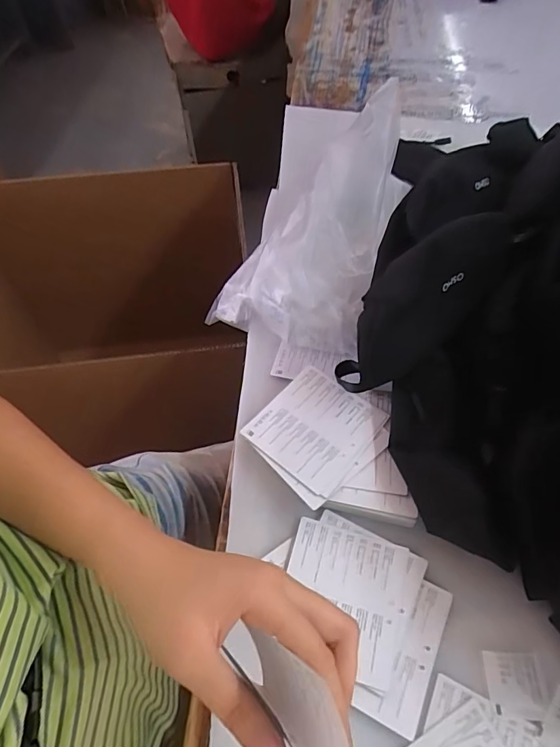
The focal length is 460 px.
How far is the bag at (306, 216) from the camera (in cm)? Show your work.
Edge pixels: (389, 78), (304, 347)
Actual span: about 32.0 cm
Apparent span = sqrt((389 - 304)^2 + (347 - 78)^2) = 282 px
Distance = focal length * actual span / apparent span = 460 * 32.0 / 282 = 52.2 cm
